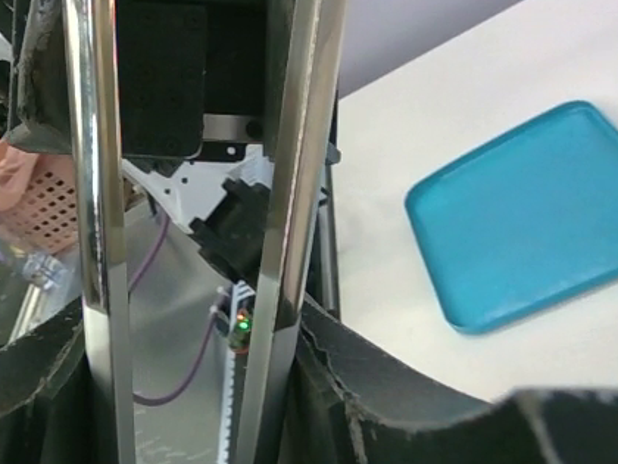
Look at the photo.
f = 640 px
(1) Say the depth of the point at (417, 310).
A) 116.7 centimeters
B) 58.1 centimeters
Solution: B
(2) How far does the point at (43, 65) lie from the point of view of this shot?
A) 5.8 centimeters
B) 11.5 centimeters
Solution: B
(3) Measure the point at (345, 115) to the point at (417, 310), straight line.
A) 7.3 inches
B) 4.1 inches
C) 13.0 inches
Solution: C
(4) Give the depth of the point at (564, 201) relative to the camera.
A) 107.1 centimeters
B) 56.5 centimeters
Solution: B
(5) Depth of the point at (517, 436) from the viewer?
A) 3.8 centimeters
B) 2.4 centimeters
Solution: A
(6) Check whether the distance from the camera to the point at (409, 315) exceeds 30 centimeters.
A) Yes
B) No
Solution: A
